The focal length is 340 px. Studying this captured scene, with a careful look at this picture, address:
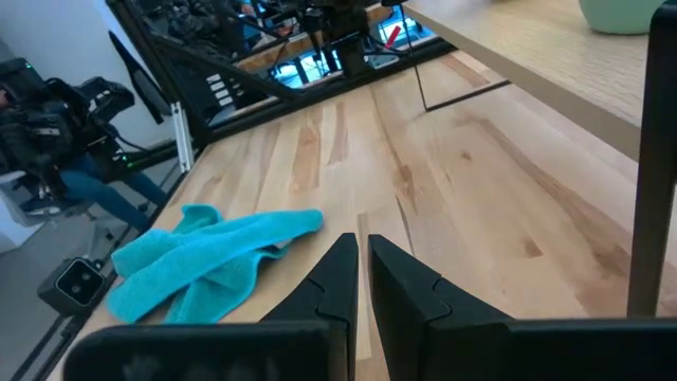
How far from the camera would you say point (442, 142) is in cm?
41.3

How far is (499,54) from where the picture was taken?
6.84 inches

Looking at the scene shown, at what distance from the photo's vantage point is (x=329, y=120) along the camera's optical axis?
0.610 m

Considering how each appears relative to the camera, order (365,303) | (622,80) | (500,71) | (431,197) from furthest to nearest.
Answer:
1. (431,197)
2. (365,303)
3. (500,71)
4. (622,80)

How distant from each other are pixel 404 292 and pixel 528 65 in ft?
0.427

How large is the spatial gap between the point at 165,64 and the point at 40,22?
3972 mm

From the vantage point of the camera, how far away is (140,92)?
371.7 cm

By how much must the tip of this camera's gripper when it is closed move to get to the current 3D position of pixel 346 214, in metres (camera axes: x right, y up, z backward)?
(-0.001, -0.006, -0.259)

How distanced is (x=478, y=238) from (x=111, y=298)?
0.365 metres

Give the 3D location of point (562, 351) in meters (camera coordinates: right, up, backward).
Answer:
(0.024, -0.017, -0.036)

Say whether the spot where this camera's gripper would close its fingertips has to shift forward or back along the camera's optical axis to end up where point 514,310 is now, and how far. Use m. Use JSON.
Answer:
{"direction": "forward", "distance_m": 0.109}

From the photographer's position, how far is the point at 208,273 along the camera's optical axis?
1.018ft

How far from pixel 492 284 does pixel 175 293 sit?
282 millimetres

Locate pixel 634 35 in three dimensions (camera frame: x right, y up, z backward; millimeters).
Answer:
(119, 62, -136)

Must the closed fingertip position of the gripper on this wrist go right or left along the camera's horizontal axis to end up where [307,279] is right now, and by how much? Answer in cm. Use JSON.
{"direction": "left", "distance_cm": 1.7}

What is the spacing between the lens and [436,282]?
0.074m

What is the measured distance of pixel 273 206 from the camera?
1.435 feet

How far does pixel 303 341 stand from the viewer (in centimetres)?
3.5

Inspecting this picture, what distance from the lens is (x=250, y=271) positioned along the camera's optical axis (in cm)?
31.1

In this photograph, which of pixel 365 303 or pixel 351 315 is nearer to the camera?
pixel 351 315

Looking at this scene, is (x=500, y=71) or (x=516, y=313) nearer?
(x=500, y=71)

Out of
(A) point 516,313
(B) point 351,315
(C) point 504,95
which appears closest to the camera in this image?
(B) point 351,315

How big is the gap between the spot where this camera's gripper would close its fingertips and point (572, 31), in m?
0.148

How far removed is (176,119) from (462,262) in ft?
2.119

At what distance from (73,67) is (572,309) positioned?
4619mm

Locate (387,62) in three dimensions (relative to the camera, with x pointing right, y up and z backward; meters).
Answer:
(0.101, 0.255, -0.686)

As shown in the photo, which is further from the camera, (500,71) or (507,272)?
(507,272)
